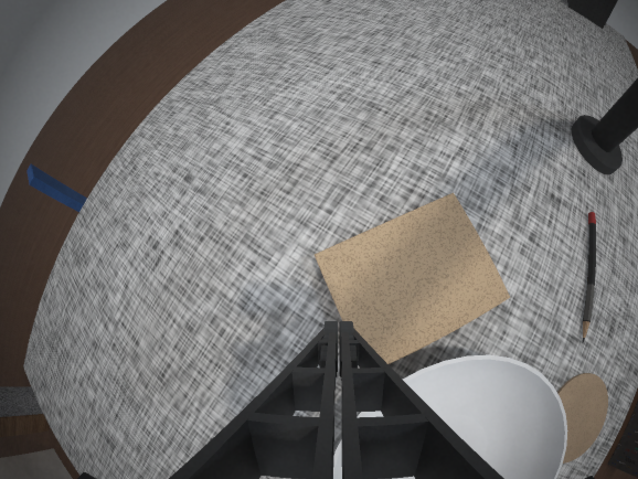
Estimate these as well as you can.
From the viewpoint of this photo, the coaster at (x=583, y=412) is 14.5 cm away.
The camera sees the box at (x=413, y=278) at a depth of 19.9 cm.
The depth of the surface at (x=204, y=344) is 24.1 cm.
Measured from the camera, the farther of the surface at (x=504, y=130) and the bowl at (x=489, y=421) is the surface at (x=504, y=130).
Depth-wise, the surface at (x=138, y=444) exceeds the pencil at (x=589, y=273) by 2.9 cm.
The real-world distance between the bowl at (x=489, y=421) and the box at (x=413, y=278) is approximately 15.0 cm.
